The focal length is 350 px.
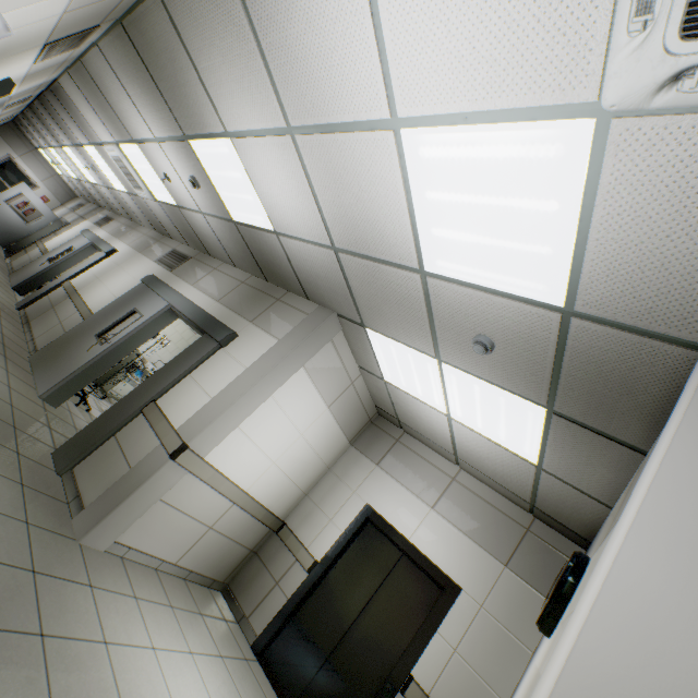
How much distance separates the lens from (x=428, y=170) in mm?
1967

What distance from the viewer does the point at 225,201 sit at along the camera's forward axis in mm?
4262

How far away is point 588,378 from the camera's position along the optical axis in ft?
7.14

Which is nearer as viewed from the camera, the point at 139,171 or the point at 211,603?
the point at 211,603

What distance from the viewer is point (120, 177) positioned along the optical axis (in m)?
7.21

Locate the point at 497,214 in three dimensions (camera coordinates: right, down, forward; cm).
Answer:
(79, -71, 185)

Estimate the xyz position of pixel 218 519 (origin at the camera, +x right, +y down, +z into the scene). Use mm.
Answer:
(-1559, 2042, 4176)

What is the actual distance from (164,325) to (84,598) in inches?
152

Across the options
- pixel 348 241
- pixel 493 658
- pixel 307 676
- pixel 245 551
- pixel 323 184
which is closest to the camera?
pixel 323 184

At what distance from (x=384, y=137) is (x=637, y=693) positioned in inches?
95.3

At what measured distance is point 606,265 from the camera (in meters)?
1.64

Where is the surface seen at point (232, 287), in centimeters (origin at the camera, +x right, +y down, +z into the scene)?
(-181, -96, 545)

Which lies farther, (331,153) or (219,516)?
(219,516)

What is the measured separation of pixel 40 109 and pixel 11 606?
10768 millimetres

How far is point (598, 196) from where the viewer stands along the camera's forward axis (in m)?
1.47

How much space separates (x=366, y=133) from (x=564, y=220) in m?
1.22

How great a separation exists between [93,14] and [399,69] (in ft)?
8.63

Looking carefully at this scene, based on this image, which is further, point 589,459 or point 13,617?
point 589,459

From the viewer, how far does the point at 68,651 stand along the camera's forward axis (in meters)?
2.17

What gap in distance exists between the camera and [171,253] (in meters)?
7.20

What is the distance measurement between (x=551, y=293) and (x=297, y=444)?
3633 millimetres

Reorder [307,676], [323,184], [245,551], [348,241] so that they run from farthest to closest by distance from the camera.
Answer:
[245,551]
[307,676]
[348,241]
[323,184]

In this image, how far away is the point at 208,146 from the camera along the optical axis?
360 centimetres
